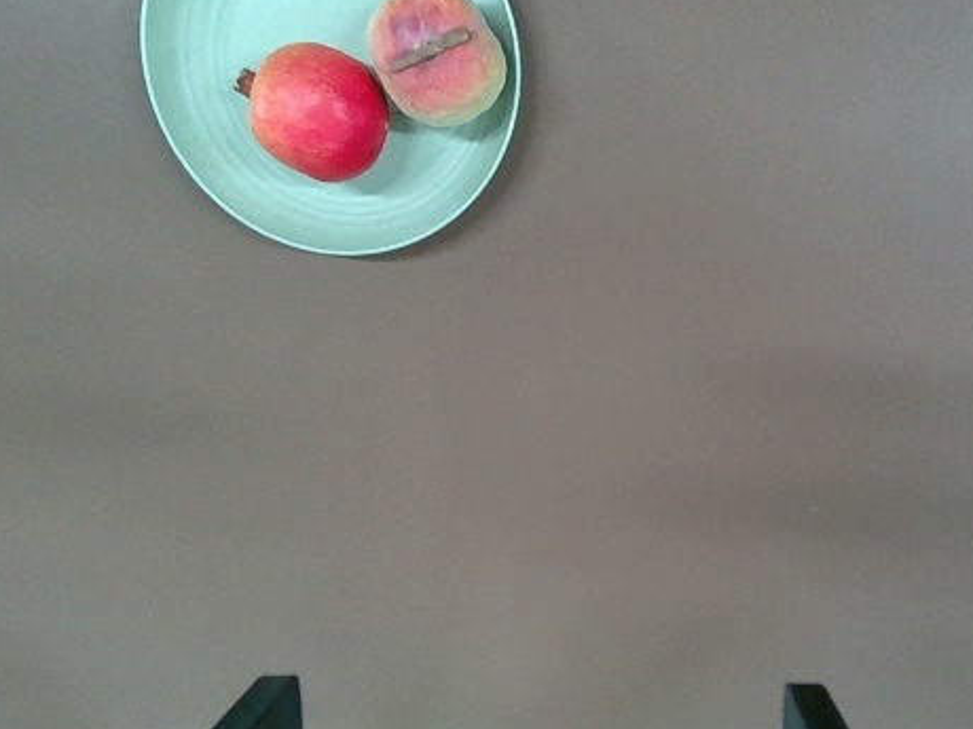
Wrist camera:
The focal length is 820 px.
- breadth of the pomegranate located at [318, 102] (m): 0.074
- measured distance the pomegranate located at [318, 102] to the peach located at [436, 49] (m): 0.071
